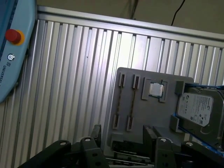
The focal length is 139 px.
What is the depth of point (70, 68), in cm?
37.1
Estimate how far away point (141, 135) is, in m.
0.369
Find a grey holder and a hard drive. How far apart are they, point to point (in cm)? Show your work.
Grey holder: at (154, 115), depth: about 36.7 cm
Hard drive: at (199, 109), depth: about 27.8 cm
Offset in the image plane: about 7.1 cm
Depth offset = 36.7 - 27.8 = 8.9 cm
Total distance = sqrt(offset in the image plane^2 + depth offset^2) = sqrt(7.1^2 + 8.9^2) = 11.4 cm
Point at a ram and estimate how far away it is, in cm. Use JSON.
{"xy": [132, 102], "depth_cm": 36.1}
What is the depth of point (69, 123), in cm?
37.6
